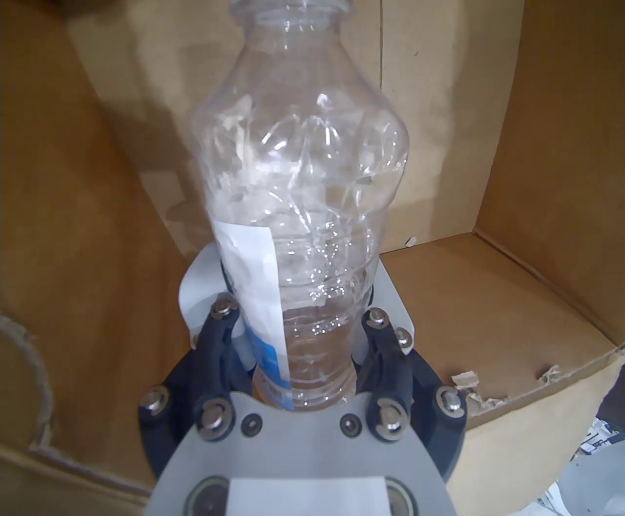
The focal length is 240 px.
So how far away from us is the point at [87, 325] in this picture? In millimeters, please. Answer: 92 mm
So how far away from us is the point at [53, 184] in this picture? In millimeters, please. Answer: 89 mm
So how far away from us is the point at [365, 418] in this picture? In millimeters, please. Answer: 58 mm
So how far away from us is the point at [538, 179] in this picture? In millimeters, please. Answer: 165 mm
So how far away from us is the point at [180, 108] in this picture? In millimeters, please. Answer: 136 mm
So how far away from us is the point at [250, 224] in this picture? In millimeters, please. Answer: 67 mm
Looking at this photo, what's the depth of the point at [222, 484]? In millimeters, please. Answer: 46 mm
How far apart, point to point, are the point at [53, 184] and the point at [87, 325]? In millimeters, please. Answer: 60 mm
